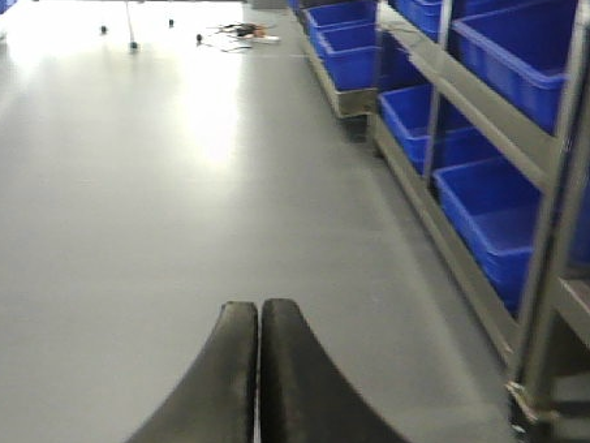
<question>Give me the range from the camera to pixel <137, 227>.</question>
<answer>That's 202.0 cm.</answer>
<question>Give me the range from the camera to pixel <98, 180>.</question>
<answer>That's 231.4 cm.</answer>
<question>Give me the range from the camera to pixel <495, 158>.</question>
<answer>That's 178.1 cm.</answer>
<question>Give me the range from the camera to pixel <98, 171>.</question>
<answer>That's 238.1 cm.</answer>
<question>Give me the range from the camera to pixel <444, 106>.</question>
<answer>That's 179.5 cm.</answer>
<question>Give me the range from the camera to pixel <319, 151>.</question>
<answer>That's 258.8 cm.</answer>
